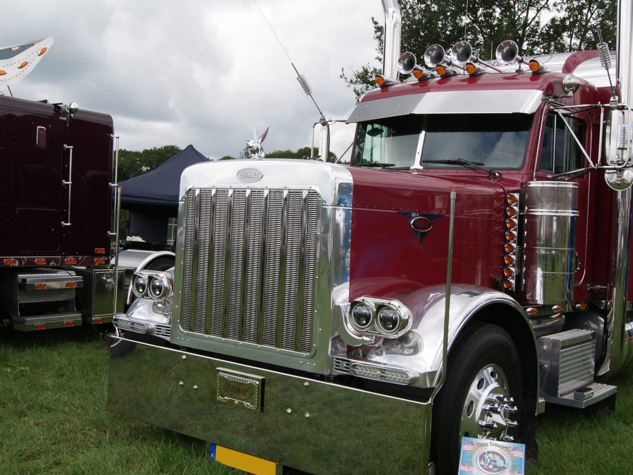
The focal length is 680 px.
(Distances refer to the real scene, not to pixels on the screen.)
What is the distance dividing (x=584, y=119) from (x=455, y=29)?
13130mm

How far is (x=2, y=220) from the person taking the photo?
7507mm

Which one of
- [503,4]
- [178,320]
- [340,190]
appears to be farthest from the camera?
[503,4]

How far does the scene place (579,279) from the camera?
17.4 ft

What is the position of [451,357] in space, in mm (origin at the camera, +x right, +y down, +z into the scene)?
(709, 629, 3566)

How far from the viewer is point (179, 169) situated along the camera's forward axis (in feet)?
46.2

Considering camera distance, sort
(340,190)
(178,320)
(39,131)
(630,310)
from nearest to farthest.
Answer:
1. (340,190)
2. (178,320)
3. (630,310)
4. (39,131)

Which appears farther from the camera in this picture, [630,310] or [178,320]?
[630,310]

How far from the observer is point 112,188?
8.71 meters

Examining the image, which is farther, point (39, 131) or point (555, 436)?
point (39, 131)

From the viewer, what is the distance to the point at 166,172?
13.8 m

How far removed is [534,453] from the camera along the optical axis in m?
4.13

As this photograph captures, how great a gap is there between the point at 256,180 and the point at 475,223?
4.73ft

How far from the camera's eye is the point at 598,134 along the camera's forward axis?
17.8ft

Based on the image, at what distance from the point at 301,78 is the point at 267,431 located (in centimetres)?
305

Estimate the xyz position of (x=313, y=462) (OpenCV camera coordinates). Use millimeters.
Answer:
(-14, 1176, 3558)

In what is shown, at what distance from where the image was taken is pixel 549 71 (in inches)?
202

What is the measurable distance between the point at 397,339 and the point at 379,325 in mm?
168

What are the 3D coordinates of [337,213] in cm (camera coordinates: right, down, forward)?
(11, -13, 358)

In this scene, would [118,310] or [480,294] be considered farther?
[118,310]

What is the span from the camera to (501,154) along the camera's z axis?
4.81 metres

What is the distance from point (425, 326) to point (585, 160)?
264 centimetres

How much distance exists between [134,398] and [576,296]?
11.1 feet
